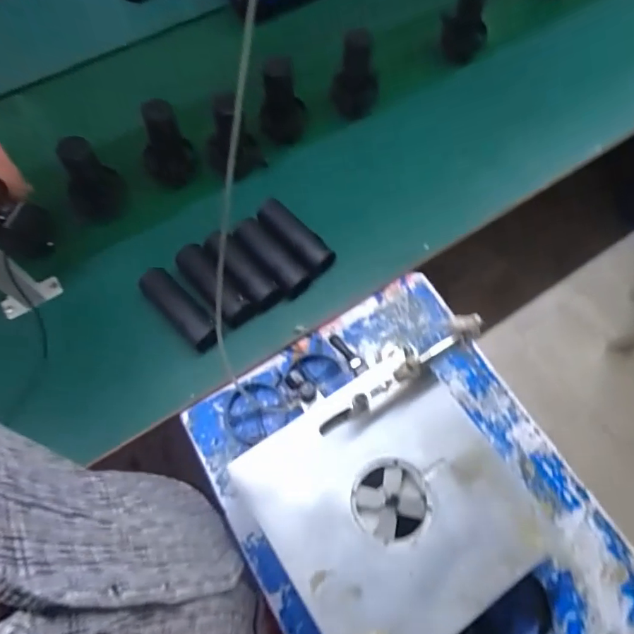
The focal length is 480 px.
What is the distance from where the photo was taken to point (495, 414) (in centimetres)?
79.3

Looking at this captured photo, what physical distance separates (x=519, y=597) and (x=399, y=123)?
34.87 inches

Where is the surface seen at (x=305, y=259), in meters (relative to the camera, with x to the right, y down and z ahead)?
(-0.020, -0.101, 0.837)

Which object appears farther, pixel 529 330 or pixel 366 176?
pixel 529 330

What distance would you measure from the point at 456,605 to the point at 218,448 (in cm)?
40.6

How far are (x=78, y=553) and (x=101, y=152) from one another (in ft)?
2.72

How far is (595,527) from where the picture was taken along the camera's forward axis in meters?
0.72

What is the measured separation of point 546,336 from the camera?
1.60 m

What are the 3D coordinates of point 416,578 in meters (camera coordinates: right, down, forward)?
(0.115, 0.302, 0.550)

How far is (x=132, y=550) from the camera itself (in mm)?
394

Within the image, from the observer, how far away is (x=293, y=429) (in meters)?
0.63

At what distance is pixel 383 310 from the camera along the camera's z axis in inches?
34.23

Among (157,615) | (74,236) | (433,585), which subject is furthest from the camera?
(74,236)

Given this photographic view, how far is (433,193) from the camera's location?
3.887ft

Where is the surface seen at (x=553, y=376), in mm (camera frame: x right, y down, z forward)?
(797, 201, 1609)

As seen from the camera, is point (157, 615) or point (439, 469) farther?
point (439, 469)

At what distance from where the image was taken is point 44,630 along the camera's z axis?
26.2cm

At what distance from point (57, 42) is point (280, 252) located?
1.07m

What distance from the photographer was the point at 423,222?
1.25 meters

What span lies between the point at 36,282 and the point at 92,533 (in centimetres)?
62.1

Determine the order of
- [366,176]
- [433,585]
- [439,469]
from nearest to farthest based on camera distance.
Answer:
[433,585], [439,469], [366,176]

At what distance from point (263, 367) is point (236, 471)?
0.766 feet

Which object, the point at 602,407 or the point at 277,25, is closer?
the point at 277,25
